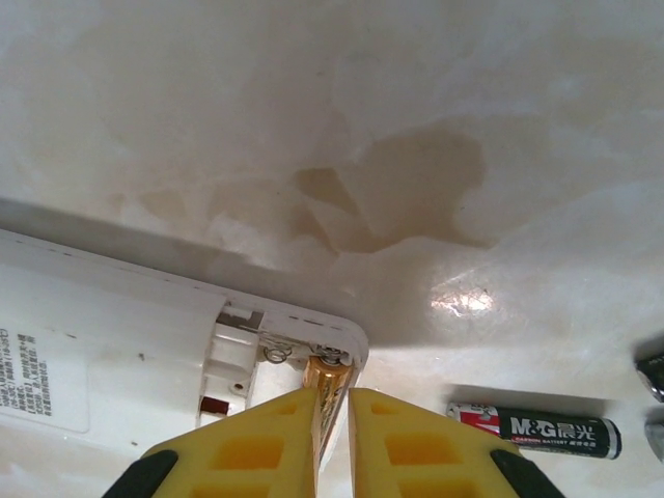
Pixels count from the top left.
[request] Supposing the image were spun a quarter turn four times, would the gold round battery at (326, 378) lie to the right or left of the black battery at (586, 436)?
[reply] Left
[request] If the camera image were flipped horizontally, on which side of the black battery at (586, 436) would the gold round battery at (326, 378) appear, right or left?
[reply] Right
